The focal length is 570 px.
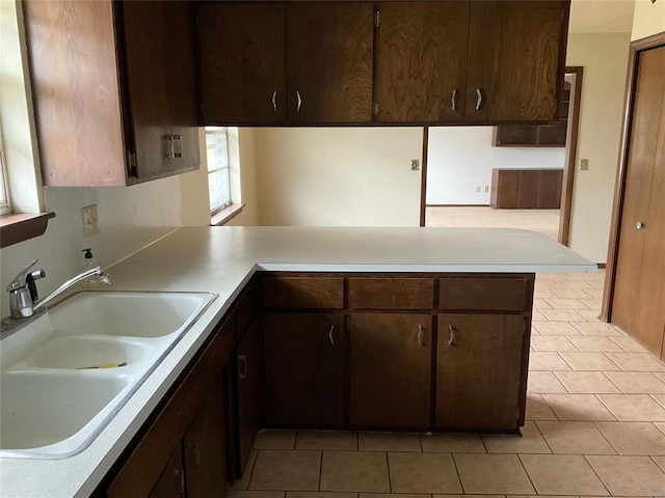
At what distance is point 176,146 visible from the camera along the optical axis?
2195mm

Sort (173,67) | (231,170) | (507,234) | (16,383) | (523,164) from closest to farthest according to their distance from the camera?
(16,383)
(173,67)
(507,234)
(231,170)
(523,164)

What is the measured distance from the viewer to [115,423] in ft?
3.67

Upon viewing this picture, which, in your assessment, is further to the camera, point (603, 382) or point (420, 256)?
point (603, 382)

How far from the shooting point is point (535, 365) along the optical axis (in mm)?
3369

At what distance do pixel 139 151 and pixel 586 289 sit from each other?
4297 millimetres

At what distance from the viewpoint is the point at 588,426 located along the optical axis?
2.68m

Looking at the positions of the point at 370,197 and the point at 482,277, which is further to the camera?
the point at 370,197

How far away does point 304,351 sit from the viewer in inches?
96.6

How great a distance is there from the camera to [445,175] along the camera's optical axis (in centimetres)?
1018

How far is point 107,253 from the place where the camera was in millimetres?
2248

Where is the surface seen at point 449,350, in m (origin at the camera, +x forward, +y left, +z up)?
(2.42, -0.50, -0.43)

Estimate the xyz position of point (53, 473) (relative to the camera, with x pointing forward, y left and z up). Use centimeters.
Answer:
(97, 48, -38)

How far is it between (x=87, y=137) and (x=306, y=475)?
154 centimetres

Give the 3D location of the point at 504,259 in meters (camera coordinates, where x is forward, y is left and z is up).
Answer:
(2.35, -0.71, -0.05)

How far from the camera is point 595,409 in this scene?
2850 mm

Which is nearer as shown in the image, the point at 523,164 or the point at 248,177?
the point at 248,177

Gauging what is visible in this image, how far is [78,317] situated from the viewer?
1855 millimetres

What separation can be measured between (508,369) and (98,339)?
167 cm

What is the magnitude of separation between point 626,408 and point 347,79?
2.14m

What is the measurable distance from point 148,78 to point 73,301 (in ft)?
2.58

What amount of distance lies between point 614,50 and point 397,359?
14.0 feet

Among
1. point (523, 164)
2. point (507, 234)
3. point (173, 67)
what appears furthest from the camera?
point (523, 164)
